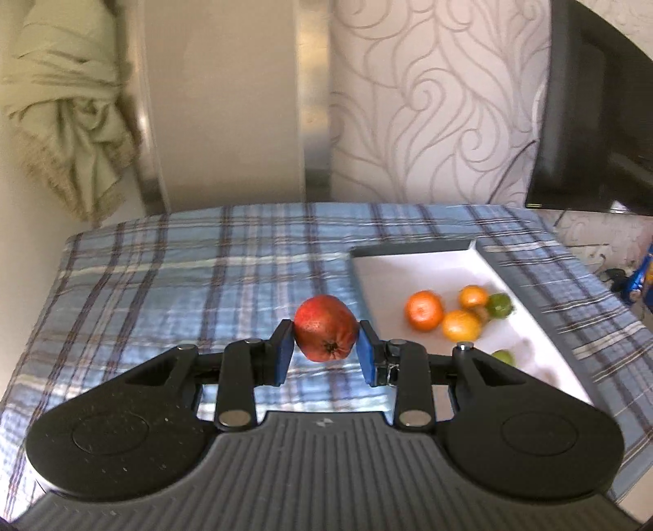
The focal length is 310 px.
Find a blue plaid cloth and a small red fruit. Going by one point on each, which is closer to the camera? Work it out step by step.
Blue plaid cloth: pixel (209, 279), depth ≈ 36.8 cm
Small red fruit: pixel (325, 325), depth ≈ 13.1 cm
Comparison: 13.1 < 36.8
Answer: small red fruit
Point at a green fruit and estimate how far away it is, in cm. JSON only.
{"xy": [500, 305], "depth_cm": 28.8}
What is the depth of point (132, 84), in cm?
41.0
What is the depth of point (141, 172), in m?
0.505
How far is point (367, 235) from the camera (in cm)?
45.0
